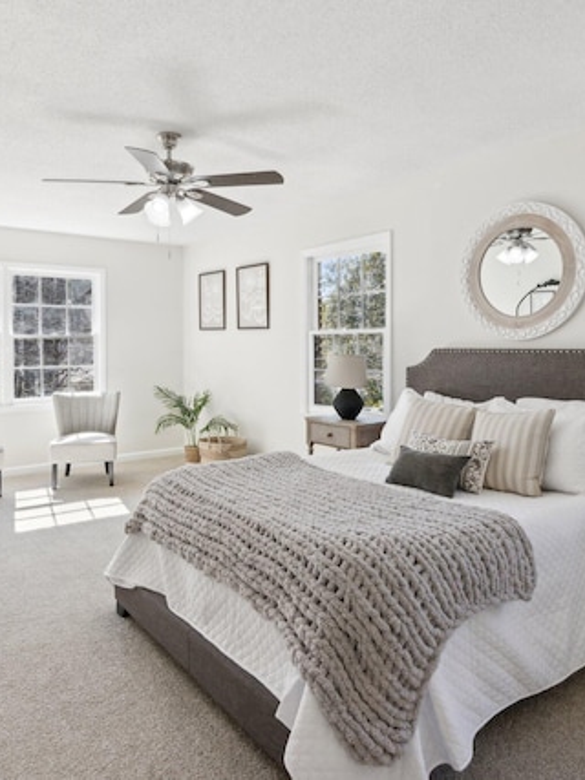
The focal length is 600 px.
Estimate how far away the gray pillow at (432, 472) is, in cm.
277.7
